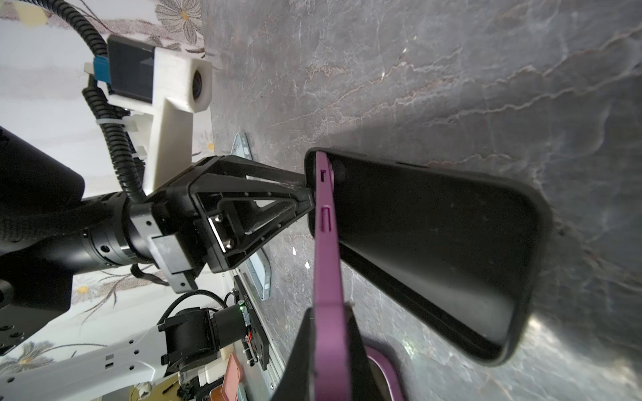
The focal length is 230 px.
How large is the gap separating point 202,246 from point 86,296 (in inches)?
27.54

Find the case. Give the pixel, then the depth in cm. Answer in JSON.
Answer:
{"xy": [434, 243], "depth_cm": 11.0}

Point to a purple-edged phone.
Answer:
(326, 243)

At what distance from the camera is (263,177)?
0.19m

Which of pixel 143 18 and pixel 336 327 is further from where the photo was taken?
pixel 143 18

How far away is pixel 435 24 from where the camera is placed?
101 millimetres

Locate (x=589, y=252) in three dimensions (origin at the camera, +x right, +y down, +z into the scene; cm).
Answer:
(8.3, 1.8, 7.2)

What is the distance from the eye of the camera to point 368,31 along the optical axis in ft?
0.43

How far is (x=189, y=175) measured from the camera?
162 millimetres

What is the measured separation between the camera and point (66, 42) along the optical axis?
44.4 centimetres

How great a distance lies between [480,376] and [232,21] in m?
0.44

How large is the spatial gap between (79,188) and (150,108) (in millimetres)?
83

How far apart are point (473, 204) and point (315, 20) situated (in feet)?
0.54

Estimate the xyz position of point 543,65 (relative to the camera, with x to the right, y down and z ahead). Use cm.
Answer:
(7.1, -3.9, 7.5)

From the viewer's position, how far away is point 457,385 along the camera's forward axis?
11.6 cm

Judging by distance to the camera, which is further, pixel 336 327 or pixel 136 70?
pixel 136 70

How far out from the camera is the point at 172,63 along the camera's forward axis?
13.1cm

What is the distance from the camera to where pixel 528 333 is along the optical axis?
8.8cm

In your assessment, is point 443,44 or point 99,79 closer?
point 443,44
